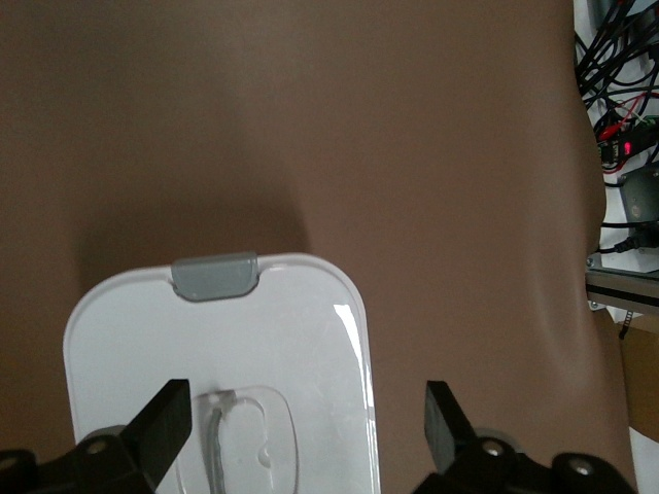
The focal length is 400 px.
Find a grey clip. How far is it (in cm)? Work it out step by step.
Location: (216, 277)
Endpoints: (174, 282), (257, 273)
Apparent span = √((257 - 174)² + (282 - 273)²) = 83 px
Physical span ≈ 6.2 cm
Distance from the camera = focal length × physical span / apparent span = 400 × 6.2 / 83 = 29.9 cm
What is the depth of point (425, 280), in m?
0.508
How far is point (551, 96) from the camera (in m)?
0.523
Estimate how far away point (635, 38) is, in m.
0.526
